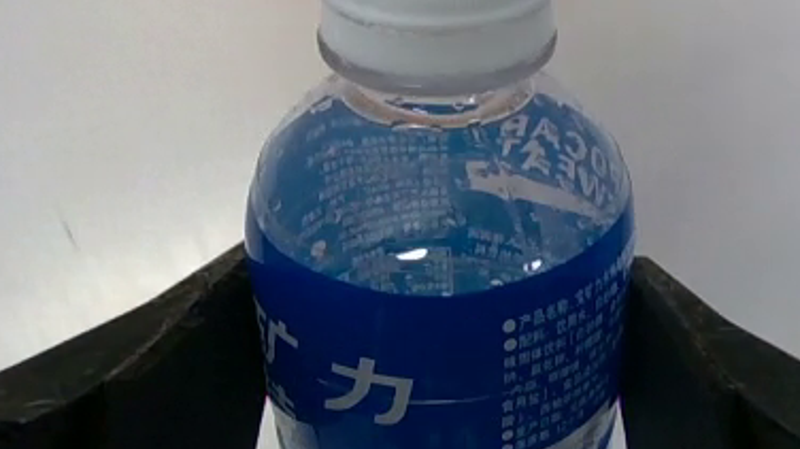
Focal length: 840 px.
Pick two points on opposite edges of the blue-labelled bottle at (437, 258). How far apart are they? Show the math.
Actual size ≈ 5.8 cm
Opposite edges: (250, 258), (632, 258)
Size in pixels = 632 - 250 = 382 px
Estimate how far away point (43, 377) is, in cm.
8.6
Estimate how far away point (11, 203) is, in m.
0.398
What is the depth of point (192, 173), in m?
0.407
